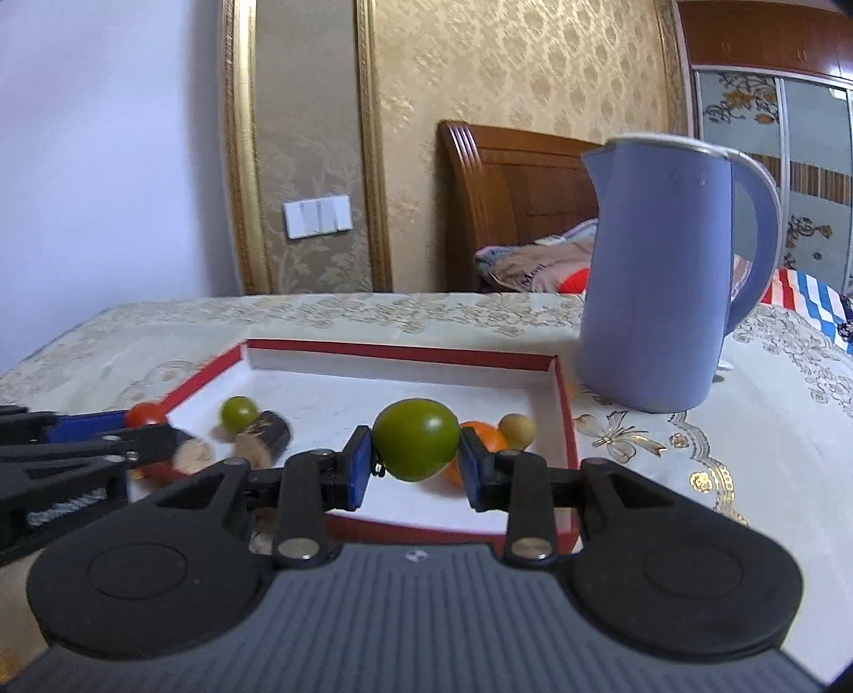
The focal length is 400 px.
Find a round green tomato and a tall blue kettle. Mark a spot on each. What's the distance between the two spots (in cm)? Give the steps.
Round green tomato: at (416, 434), depth ≈ 13.2 cm
Tall blue kettle: at (659, 311), depth ≈ 28.5 cm
Offset in the image plane ≈ 20.9 cm
Depth offset = 28.5 - 13.2 = 15.3 cm
Straight-line distance = √(offset in the image plane² + depth offset²) = √(20.9² + 15.3²) = 25.9 cm
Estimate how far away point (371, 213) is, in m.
1.06
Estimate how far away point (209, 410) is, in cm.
34.2
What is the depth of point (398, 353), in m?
0.37
